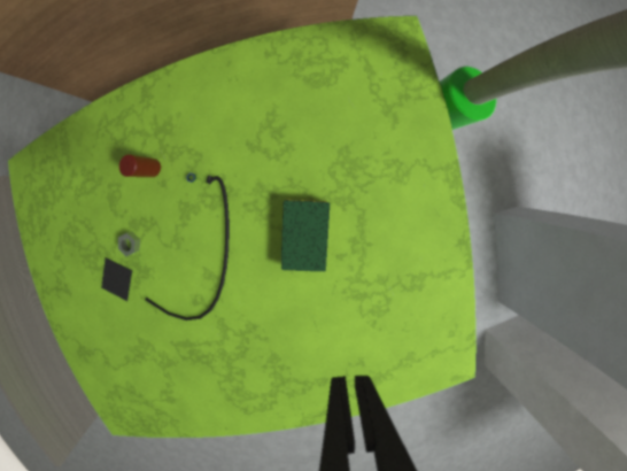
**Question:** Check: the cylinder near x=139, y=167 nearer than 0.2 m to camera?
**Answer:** no

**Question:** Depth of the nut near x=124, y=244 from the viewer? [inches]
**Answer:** 15.7 in

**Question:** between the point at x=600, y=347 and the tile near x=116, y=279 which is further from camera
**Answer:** the point at x=600, y=347

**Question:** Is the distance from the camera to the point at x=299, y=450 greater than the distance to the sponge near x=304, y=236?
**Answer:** yes

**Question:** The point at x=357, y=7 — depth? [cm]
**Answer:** 115.9 cm

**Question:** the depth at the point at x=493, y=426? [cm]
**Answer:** 162.8 cm

